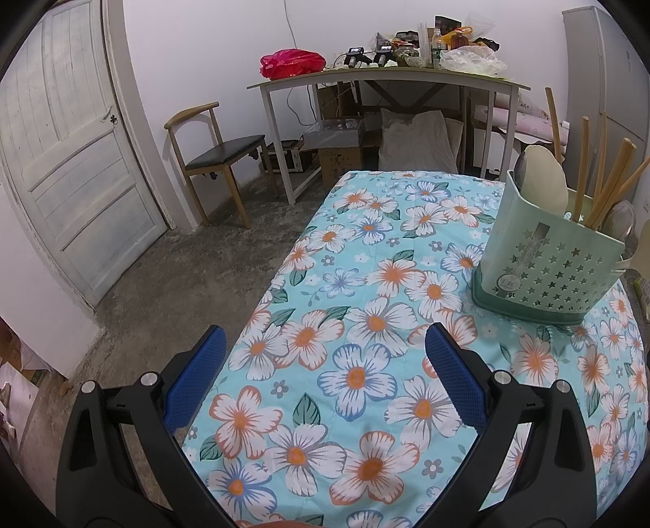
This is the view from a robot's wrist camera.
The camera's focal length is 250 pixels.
Of point x=423, y=460 and point x=170, y=166, the one sitting further away is point x=170, y=166.
In the real scene, point x=423, y=460 and point x=360, y=438 are separated by 2.3 in, point to point.
The Euclidean distance from point x=371, y=100 to point x=147, y=128 measures 64.7 in.
Seen from the camera, point x=371, y=100 lies further off than point x=147, y=128 by about 29.7 in.
Seen from the camera, point x=360, y=438 lies at a depth of 6.4 in.
Judging by eye, point x=390, y=428 is 6.5 in from the camera.
The segment joining point x=390, y=428 and point x=170, y=166 has a length of 59.7 in.
